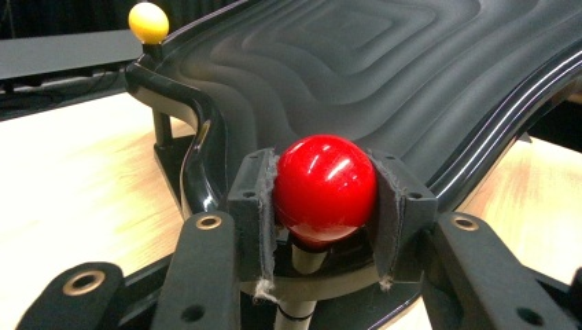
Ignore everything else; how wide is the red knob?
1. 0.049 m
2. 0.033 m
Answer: 2.
